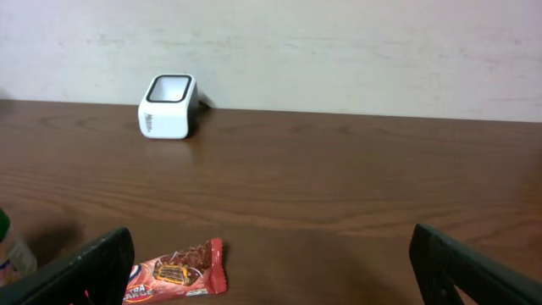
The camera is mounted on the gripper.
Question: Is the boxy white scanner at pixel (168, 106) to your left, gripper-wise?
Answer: Yep

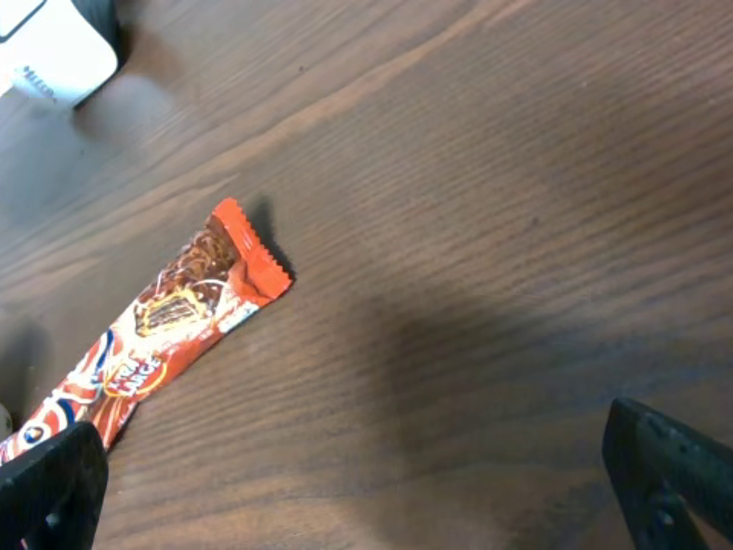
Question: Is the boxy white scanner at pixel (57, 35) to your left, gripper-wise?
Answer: Yep

